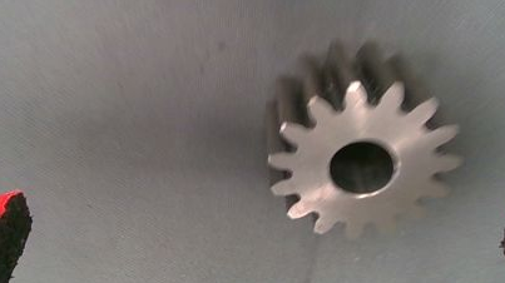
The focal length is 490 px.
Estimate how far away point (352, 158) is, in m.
0.118
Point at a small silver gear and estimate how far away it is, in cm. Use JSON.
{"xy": [359, 157], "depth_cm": 11.8}
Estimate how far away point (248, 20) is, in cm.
12.1
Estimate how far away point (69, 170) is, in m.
0.146
